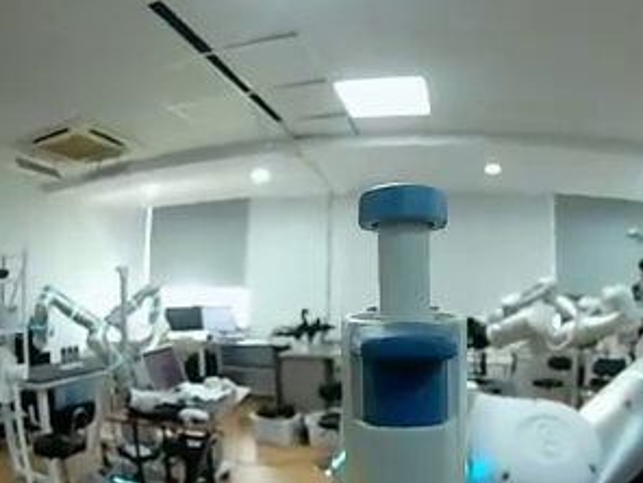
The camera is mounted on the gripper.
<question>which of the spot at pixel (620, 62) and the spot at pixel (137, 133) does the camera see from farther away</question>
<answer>The spot at pixel (137, 133).</answer>
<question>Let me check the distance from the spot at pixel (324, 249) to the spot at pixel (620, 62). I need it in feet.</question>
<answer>About 12.8 ft.</answer>
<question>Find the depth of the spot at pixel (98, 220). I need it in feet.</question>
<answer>About 18.5 ft.</answer>
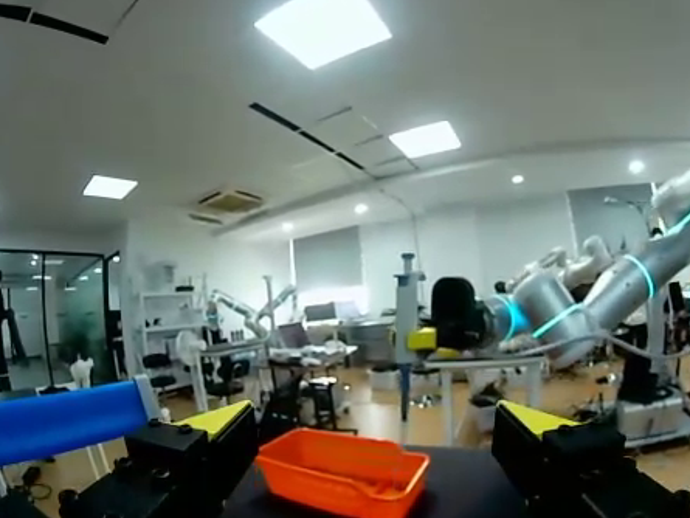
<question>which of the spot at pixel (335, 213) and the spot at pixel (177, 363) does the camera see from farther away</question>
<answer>The spot at pixel (335, 213).</answer>
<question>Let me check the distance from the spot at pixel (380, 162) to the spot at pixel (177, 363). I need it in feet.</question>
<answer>About 12.5 ft.</answer>
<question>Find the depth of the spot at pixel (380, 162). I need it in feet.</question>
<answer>About 11.9 ft.</answer>
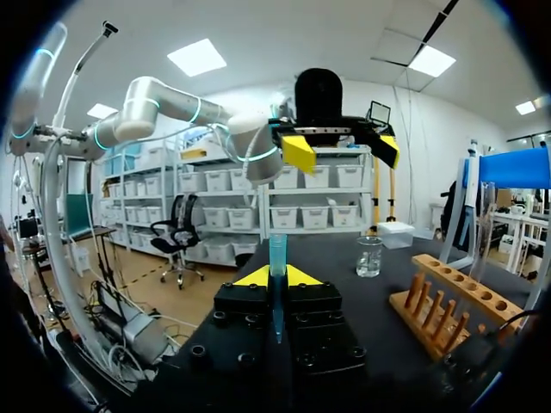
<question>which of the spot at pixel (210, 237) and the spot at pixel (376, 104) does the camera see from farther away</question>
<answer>The spot at pixel (210, 237).</answer>
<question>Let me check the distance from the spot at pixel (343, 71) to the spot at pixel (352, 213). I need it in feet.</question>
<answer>About 6.5 ft.</answer>
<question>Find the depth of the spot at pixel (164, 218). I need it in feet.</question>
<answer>About 6.8 ft.</answer>
